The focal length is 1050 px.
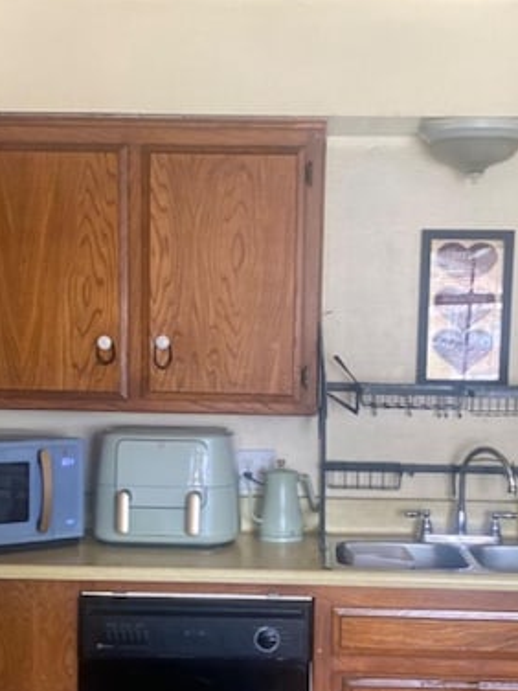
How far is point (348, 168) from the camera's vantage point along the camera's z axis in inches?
123

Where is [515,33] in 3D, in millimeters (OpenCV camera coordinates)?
(686, -824, 2889)

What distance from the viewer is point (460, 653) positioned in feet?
8.27

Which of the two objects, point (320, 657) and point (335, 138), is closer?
point (320, 657)

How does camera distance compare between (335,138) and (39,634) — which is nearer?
(39,634)

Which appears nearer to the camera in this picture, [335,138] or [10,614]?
[10,614]

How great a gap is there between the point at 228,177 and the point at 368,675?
1353 mm

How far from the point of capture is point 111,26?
2960mm

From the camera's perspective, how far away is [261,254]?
9.35 ft

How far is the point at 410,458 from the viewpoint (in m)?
3.09

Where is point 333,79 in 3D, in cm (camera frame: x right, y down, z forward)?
(20, -71, 291)

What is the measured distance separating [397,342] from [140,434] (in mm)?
823

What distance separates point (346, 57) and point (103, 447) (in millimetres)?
1239

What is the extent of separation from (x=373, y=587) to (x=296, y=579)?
192mm

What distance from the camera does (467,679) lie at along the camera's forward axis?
2.52 meters

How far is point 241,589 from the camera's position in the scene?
8.37 feet

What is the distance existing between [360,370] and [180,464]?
66cm

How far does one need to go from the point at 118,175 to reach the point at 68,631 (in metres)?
1.20

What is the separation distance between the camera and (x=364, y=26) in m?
2.92

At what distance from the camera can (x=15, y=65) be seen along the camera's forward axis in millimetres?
2979

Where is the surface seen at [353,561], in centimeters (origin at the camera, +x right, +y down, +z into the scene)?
(27, 61, 289)
